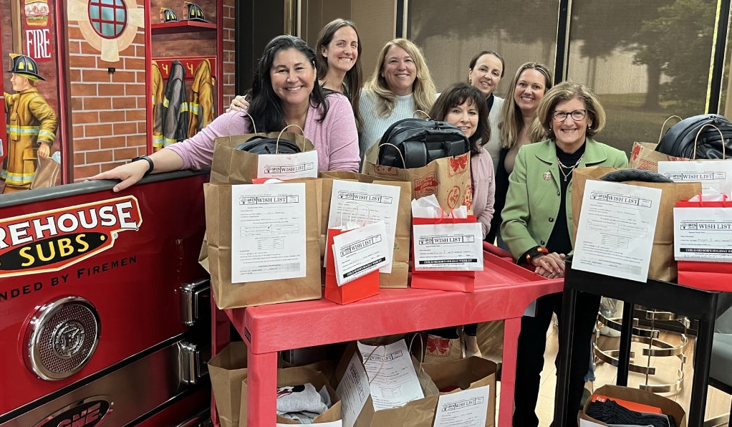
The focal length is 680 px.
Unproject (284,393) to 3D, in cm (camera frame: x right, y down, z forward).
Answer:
(-22, 48, 180)

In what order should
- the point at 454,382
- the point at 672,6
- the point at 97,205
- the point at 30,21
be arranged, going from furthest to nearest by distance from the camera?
1. the point at 672,6
2. the point at 30,21
3. the point at 454,382
4. the point at 97,205

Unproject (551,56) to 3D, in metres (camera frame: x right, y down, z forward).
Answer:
(1.18, -1.00, 4.37)

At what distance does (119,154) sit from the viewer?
3.31 meters

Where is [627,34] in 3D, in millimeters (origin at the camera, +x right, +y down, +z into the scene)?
(1589, -1088, 4155)

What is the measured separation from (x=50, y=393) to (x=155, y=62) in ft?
7.07

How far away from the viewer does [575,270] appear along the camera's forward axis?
1820 millimetres

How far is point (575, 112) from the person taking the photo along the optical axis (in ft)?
7.28

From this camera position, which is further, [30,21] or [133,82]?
[133,82]

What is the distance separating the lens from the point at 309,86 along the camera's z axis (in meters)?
2.14

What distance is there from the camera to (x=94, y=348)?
68.5 inches

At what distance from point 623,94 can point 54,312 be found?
3665 mm

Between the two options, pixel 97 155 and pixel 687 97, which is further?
pixel 687 97

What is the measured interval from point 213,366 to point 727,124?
1518mm

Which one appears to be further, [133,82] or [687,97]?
[687,97]

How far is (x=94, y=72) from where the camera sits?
3.08m

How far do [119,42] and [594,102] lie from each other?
217 cm

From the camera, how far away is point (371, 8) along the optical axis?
4.62 meters

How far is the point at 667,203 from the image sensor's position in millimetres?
1639

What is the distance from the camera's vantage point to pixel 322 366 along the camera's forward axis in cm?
201

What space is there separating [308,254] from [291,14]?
283 cm

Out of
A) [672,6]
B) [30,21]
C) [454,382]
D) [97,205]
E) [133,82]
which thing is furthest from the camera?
[672,6]

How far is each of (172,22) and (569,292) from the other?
2.56 m
